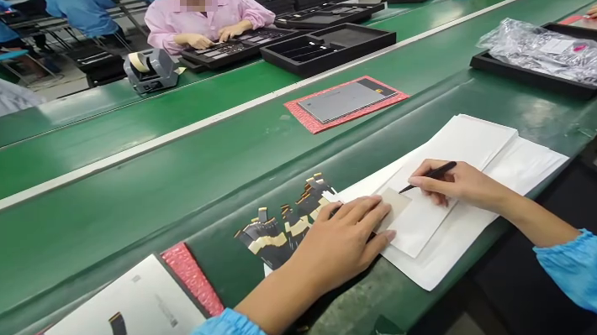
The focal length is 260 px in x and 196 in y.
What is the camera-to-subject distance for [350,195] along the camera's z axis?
17.92 inches

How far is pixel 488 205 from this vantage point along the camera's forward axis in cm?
33.7

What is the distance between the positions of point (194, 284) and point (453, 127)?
0.55m

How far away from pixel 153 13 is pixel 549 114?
1.47 meters

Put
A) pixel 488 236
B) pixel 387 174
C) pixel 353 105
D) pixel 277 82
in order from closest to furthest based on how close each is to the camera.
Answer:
pixel 488 236, pixel 387 174, pixel 353 105, pixel 277 82

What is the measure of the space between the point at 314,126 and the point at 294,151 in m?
0.10

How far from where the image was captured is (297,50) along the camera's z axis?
2.801 feet

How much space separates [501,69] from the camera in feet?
1.94

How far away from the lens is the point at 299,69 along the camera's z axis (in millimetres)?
757

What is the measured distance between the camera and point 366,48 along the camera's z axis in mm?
792

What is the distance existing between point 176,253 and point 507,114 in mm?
705

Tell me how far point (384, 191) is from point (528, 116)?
0.40 meters

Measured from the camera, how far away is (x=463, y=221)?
0.39 m

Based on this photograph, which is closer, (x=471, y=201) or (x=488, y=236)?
(x=471, y=201)

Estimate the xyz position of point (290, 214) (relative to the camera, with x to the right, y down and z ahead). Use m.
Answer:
(-0.009, 0.095, 0.468)

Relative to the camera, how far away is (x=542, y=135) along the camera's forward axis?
45.4 centimetres

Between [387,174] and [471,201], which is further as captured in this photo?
[387,174]

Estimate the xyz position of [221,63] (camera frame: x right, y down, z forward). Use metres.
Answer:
(-0.288, -0.506, 0.925)

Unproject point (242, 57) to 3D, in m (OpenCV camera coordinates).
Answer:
(-0.218, -0.550, 0.935)

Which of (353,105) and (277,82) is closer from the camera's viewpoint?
(353,105)

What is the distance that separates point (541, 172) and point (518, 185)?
5.8cm

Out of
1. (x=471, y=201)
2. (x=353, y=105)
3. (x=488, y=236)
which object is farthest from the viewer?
(x=353, y=105)

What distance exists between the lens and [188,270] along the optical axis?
1.470 feet
